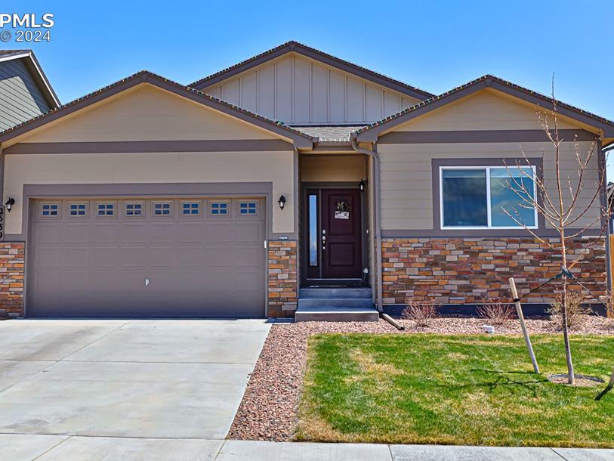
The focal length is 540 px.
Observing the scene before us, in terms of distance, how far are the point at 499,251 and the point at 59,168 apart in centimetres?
887

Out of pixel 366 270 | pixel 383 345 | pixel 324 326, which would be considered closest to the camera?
pixel 383 345

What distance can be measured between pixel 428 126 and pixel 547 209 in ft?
8.91

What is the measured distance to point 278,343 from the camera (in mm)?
8021

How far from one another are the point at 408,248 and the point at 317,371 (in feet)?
15.6

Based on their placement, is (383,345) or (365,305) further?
(365,305)

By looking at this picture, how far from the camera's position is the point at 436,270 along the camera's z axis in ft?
34.7

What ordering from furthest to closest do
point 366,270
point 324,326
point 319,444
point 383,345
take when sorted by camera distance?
point 366,270, point 324,326, point 383,345, point 319,444

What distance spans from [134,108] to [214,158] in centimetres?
197

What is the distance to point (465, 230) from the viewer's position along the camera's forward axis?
10615mm

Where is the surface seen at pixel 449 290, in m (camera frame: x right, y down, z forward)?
(2.76, 1.16, 10.57)

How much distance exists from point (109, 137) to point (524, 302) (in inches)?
347

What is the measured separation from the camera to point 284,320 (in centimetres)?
1013

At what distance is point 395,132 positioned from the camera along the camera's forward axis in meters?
10.8

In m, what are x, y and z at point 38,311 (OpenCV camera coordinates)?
(-5.39, 1.63, 10.70)

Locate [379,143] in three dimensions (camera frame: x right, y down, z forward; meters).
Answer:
(1.44, -1.73, 10.79)

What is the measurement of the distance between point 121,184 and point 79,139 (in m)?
1.29

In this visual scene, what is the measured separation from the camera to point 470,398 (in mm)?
5487

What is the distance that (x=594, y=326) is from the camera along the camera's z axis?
31.3ft

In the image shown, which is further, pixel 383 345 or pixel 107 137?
pixel 107 137

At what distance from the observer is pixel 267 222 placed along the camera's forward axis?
416 inches

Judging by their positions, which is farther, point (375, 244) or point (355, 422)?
point (375, 244)

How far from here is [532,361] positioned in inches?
263
